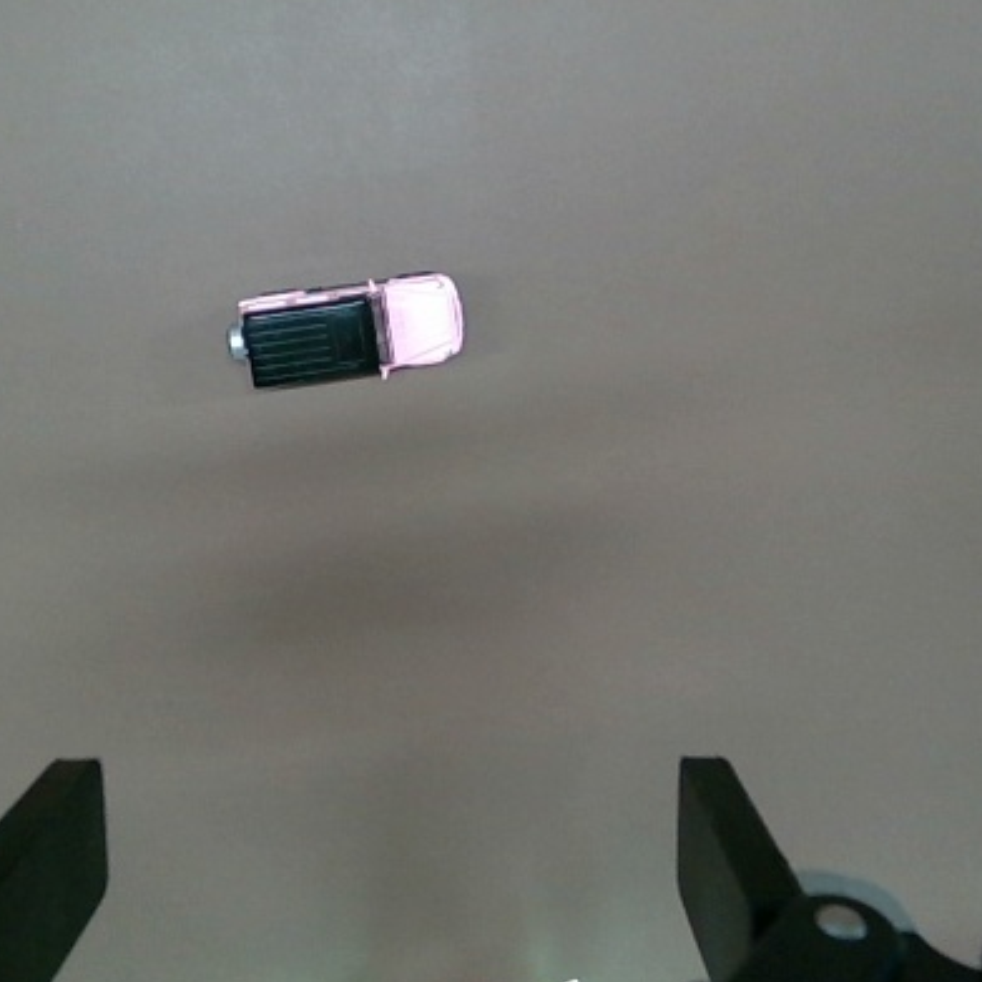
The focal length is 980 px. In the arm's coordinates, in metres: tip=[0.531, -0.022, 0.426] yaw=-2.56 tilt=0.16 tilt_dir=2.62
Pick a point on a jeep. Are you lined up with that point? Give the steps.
Jeep: at (352, 332)
Spot straight below the gripper: (385, 356)
Offset right in the picture ≈ -0.018 m
Offset up in the picture ≈ 0.015 m
Picture right, in the arm's axes = (cos(yaw), sin(yaw)) = (cos(-2.56), sin(-2.56)) = (-0.836, -0.549)
Picture up, in the arm's axes = (-sin(yaw), cos(yaw)) = (0.549, -0.836)
Move = offset right × picture right + offset up × picture up = -0.018 × (-0.836, -0.549) + 0.015 × (0.549, -0.836) = (0.023, -0.003) m
Target = tip + move = (0.531, -0.022) + (0.023, -0.003) = (0.554, -0.025) m
Distance to move = √(0.023² + (-0.003)²) = 0.023 m
Lined up (within 0.02 m)? 0.023 ≥ 0.02, so no
